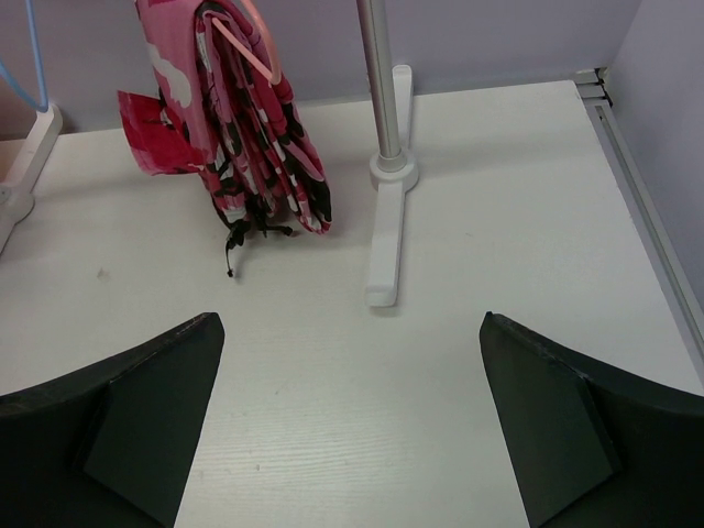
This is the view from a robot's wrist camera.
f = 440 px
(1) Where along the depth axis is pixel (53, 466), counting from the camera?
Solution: Close to 6.7 cm.
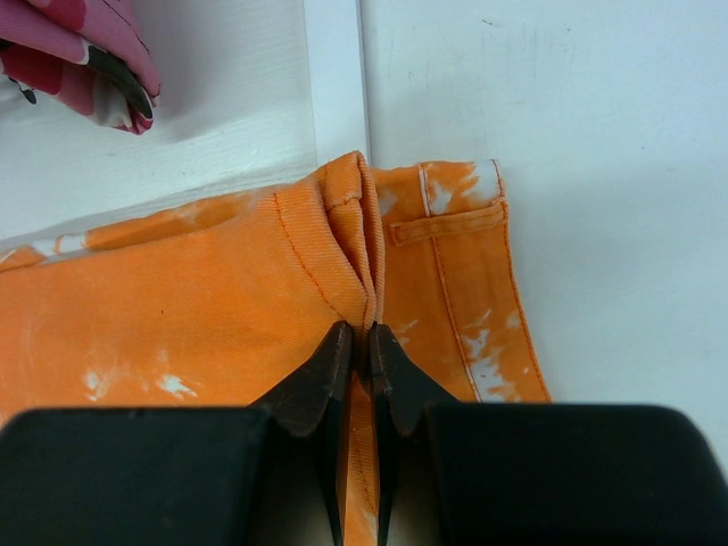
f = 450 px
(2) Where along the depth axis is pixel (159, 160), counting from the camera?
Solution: Close to 26.6 cm.
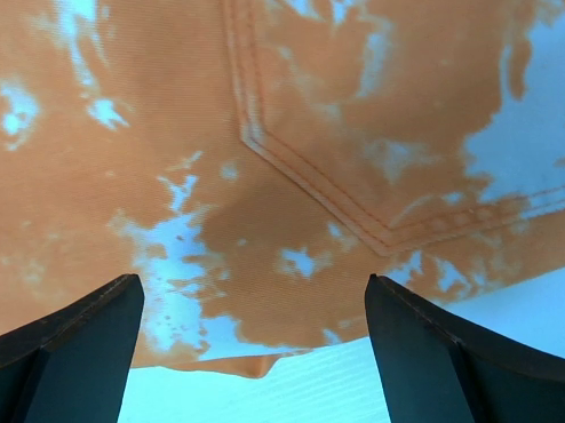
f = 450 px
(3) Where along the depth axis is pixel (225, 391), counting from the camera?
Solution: Close to 22.9 cm.
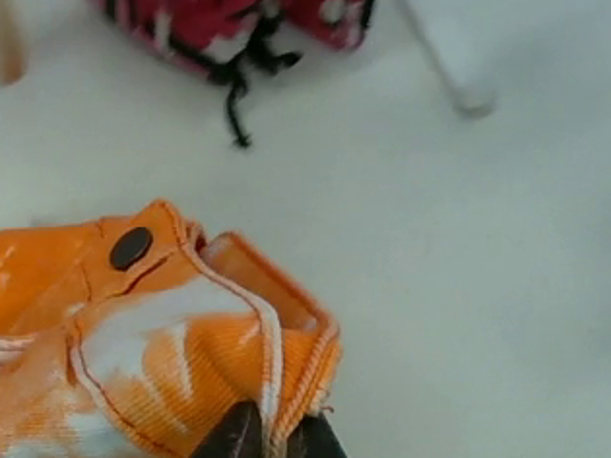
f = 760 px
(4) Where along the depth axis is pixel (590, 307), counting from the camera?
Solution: Close to 56.8 cm.
